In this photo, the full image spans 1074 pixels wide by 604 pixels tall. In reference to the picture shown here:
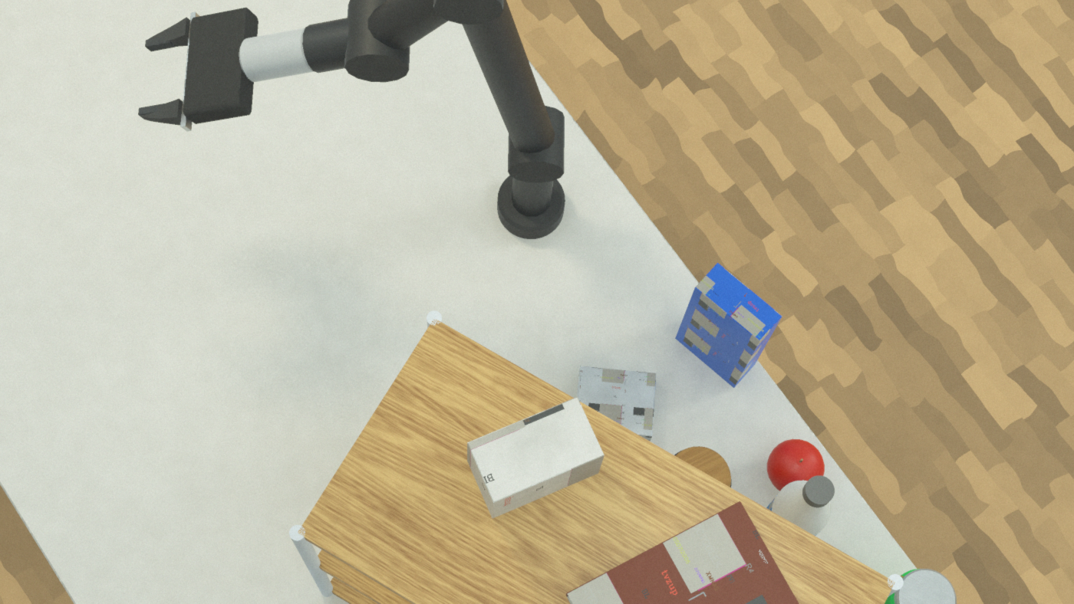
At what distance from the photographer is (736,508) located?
160.8cm

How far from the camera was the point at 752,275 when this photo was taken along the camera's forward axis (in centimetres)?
274.9

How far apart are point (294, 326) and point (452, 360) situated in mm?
426

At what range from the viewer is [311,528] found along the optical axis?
5.259 ft

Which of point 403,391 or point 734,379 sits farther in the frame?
point 734,379

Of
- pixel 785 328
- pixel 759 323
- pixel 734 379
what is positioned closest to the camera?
pixel 759 323

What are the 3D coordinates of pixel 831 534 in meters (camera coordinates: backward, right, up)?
(-1.977, 0.338, -0.267)

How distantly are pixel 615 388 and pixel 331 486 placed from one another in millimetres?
477

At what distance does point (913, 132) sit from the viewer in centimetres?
283.6

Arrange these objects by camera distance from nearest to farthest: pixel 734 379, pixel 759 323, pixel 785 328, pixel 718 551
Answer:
pixel 718 551
pixel 759 323
pixel 734 379
pixel 785 328

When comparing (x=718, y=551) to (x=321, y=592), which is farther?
(x=321, y=592)

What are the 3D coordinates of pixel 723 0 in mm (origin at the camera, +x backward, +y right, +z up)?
(-2899, 312, 507)

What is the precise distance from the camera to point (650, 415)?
6.512ft

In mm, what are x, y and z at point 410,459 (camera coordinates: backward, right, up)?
(-1627, -119, -148)

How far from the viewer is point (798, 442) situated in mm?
1957

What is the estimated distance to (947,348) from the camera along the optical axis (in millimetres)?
2722

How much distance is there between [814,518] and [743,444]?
213mm

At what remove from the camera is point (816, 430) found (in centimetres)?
267.3

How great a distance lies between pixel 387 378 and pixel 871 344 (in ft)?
3.263

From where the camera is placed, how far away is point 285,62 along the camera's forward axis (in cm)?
168.2

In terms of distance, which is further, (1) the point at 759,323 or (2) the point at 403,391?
(1) the point at 759,323

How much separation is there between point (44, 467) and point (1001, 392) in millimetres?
1483

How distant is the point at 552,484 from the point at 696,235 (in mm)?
1242
